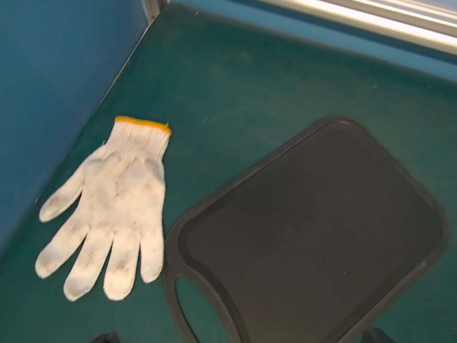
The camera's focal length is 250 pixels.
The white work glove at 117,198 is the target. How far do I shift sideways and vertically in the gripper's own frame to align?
left: 5.7 inches and down: 2.1 inches
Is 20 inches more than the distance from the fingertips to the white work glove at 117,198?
yes
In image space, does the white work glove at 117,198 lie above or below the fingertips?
above
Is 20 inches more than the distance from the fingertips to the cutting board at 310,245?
yes
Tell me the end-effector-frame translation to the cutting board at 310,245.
right: 3.0 inches, down: 3.6 inches and forward: 6.3 inches
